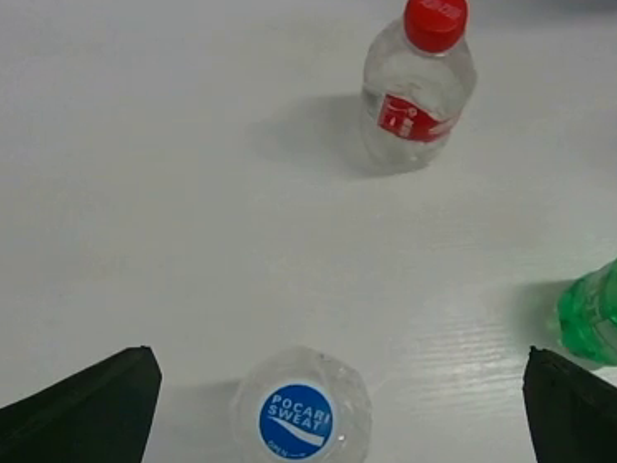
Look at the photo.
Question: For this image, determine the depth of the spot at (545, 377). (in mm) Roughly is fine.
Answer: 126 mm.

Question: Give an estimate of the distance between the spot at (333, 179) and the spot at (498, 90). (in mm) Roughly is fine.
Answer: 138 mm.

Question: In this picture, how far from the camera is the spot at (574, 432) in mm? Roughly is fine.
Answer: 108 mm.

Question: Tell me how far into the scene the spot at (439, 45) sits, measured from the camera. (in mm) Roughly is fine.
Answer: 313 mm.

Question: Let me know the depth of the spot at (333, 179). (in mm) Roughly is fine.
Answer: 454 mm.

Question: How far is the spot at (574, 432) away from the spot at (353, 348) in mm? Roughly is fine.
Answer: 319 mm.

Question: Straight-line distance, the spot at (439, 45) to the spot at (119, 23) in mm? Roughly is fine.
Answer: 272 mm.

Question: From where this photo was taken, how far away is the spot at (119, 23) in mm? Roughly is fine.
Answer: 491 mm.

